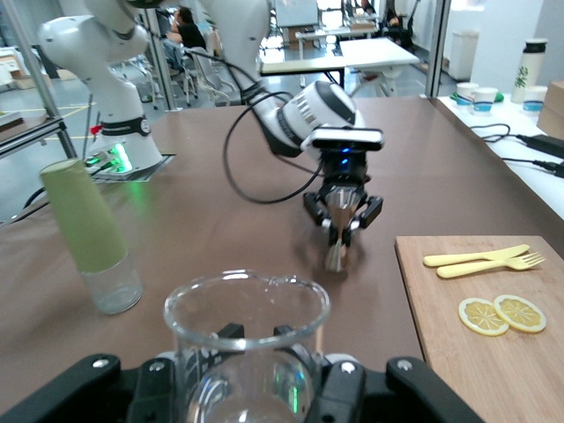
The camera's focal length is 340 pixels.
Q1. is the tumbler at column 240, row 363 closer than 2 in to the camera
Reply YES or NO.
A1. NO

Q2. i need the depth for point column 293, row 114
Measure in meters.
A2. Roughly 0.589 m from the viewpoint.

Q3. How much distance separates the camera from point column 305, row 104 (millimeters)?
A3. About 574 mm.

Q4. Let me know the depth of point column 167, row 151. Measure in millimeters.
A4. Approximately 1122 mm.

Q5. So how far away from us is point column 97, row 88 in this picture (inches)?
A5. That's 33.2 in.

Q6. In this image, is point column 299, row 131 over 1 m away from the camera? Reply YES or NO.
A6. NO

